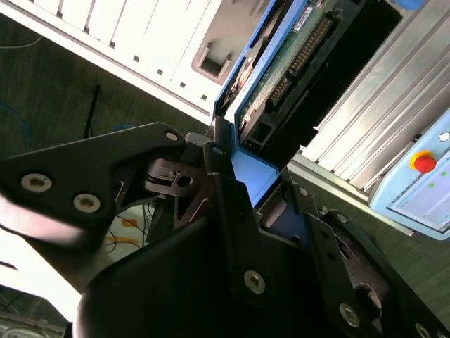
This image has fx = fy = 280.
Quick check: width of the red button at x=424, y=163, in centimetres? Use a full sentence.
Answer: In reality, the red button at x=424, y=163 is 2.9 cm wide.
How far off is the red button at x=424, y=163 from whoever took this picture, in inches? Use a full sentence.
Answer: The distance between the lens and the red button at x=424, y=163 is 17.5 in.
